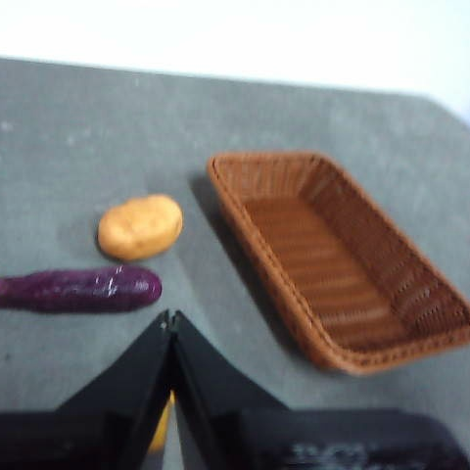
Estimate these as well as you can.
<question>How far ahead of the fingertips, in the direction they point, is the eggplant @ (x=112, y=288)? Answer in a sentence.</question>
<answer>Moving straight along its axis, the tool tip reaches the level of the eggplant @ (x=112, y=288) after 0.233 m.</answer>
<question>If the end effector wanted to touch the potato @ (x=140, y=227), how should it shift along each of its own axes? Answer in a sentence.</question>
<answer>In the tool frame, the offset from the fingertips to the potato @ (x=140, y=227) is 0.030 m left, 0.071 m down and 0.290 m forward.</answer>
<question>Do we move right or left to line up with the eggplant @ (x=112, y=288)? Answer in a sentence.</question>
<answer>Horizontally, the eggplant @ (x=112, y=288) is offset from the gripper to the left.</answer>
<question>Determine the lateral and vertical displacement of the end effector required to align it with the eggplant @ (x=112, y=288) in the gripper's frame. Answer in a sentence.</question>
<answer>To center the eggplant @ (x=112, y=288) on the tool axis, the gripper moves 0.051 m left and 0.107 m down.</answer>
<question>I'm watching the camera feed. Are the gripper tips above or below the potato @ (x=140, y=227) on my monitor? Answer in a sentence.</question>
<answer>The gripper tips appear below the potato @ (x=140, y=227) in the shot.</answer>
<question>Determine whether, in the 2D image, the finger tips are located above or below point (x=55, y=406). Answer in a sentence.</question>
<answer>In the 2D image, the finger tips are above point (x=55, y=406).</answer>
